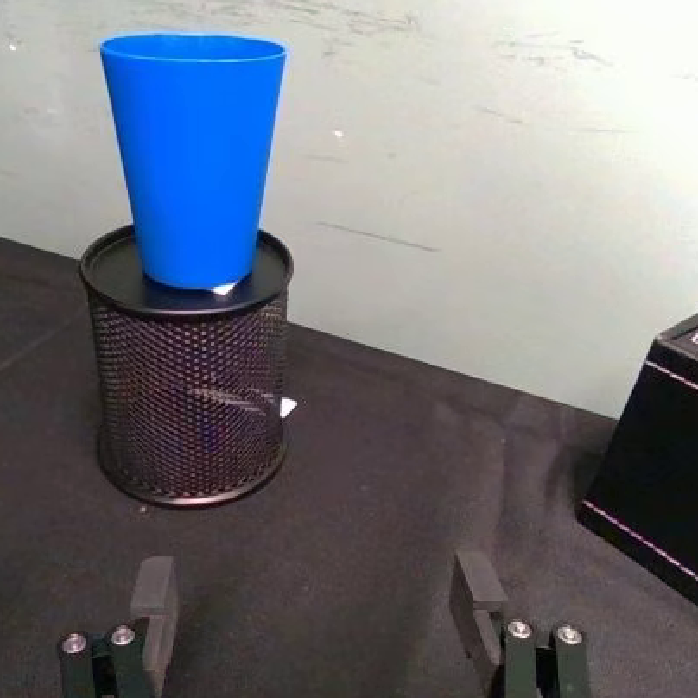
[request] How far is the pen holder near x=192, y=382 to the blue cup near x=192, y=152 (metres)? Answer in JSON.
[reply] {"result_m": 0.083}
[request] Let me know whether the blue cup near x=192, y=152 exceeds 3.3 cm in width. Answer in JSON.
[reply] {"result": true}
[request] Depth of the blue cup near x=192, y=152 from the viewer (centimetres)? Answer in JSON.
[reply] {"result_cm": 21.9}
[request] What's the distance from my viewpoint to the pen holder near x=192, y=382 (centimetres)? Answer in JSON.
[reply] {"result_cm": 25.3}
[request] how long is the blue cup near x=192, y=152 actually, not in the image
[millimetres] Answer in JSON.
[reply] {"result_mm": 96}
